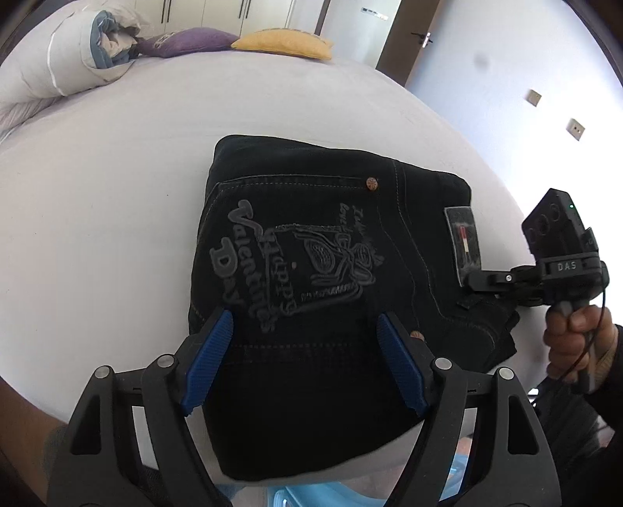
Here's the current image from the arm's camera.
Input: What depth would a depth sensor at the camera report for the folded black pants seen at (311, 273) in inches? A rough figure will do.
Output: 5
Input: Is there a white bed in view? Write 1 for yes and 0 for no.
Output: 1
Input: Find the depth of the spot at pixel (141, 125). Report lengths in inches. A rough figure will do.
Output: 10
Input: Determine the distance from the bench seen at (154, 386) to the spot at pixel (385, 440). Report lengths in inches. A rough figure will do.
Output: not in this picture
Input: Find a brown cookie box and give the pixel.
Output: not in the image
